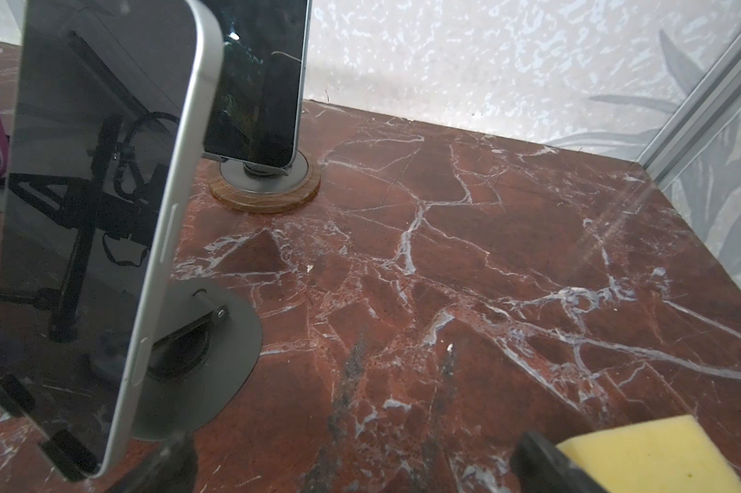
Q: Turn the image a quarter turn counterclockwise. Which of the yellow sponge at pixel (656, 462) or the white-edged phone at pixel (123, 42) would then be further right?
A: The yellow sponge
Q: Sweeping the yellow sponge at pixel (656, 462) away from the white-edged phone at pixel (123, 42) means moving it which way in the image, right or left?
A: Right
Q: Which direction word would guide someone correctly about where the yellow sponge at pixel (656, 462) is relative to the white-edged phone at pixel (123, 42), left or right?
A: Right
